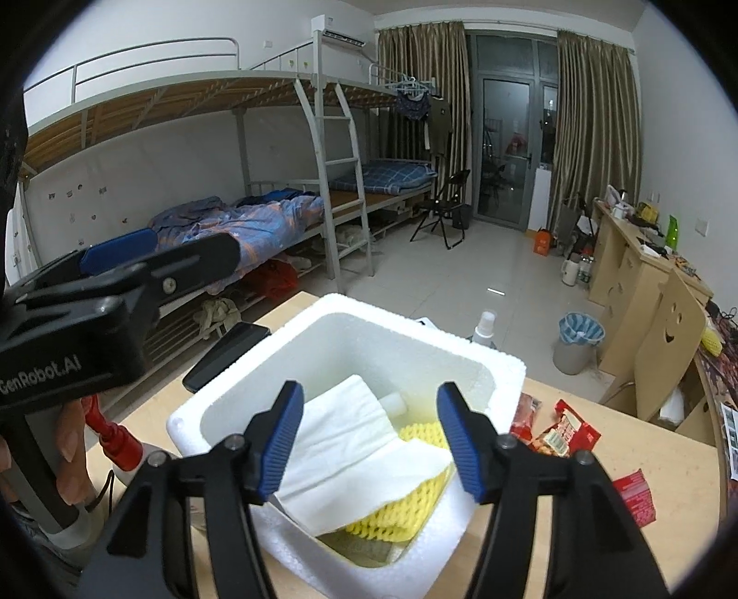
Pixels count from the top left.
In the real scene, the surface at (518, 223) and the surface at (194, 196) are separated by 3.51 metres, point to point.
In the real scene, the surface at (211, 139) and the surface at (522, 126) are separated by 3.28 metres, point to point.
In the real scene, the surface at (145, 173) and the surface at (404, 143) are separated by 3.03 metres, point to point.
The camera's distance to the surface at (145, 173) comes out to 1.39 metres.
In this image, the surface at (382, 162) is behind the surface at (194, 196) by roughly 1.35 metres.
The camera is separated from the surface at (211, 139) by 1.73 metres.
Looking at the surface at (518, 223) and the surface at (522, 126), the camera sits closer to the surface at (522, 126).
